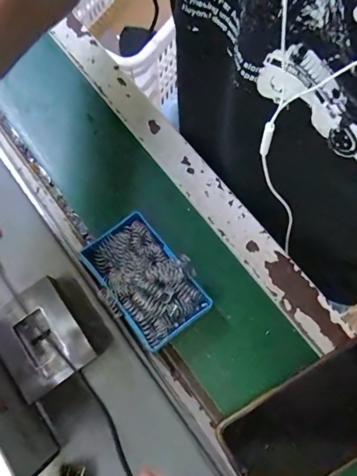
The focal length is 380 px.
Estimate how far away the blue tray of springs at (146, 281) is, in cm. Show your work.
Edges: (106, 232), (184, 329)
Physical span ≈ 11.4 cm
Span in pixels = sqrt((184 - 106)^2 + (329 - 232)^2) = 124 px
Distance = focal length * physical span / span in pixels = 380 * 11.4 / 124 = 34.9 cm
